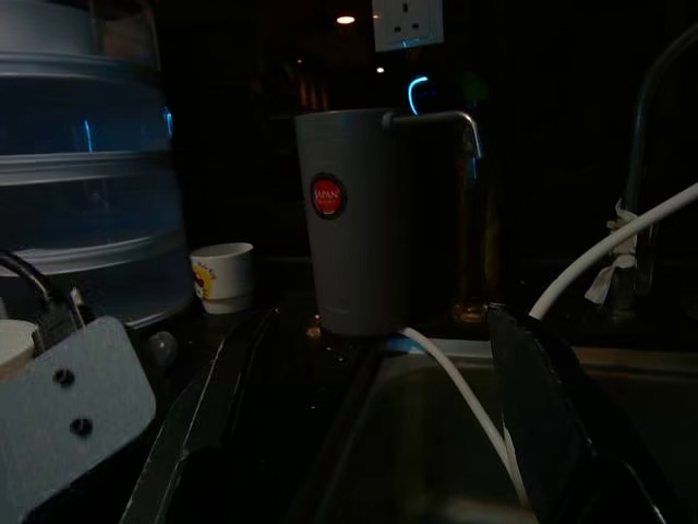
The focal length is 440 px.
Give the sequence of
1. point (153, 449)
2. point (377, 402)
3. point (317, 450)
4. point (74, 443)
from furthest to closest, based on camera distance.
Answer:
point (377, 402)
point (317, 450)
point (74, 443)
point (153, 449)

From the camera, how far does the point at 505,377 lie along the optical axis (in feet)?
0.311

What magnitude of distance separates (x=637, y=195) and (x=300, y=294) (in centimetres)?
42.9

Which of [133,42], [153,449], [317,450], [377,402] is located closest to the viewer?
[153,449]

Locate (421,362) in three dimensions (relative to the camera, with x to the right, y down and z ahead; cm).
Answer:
(8.7, 13.1, 50.4)

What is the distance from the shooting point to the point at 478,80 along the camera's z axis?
49.4cm

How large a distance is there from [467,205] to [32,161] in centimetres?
48.2

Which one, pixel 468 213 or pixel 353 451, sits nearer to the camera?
pixel 353 451

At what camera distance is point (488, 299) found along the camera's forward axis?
0.529 m

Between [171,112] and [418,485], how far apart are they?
58.7cm

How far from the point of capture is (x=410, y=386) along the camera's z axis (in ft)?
1.583

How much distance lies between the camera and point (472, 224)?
0.506m

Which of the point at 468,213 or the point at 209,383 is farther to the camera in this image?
the point at 468,213

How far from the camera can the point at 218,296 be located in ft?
1.909

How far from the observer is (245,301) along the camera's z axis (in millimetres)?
599

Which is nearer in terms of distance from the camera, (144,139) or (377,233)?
(377,233)

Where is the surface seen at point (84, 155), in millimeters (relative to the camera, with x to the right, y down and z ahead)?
(-295, -105, 497)

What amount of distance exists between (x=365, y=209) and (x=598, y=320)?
0.979 ft

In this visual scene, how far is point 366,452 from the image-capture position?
1.334 feet

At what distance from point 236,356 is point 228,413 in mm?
13

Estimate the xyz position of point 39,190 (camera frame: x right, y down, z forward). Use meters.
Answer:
(-0.342, -0.064, 0.493)

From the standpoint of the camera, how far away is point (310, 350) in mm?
481
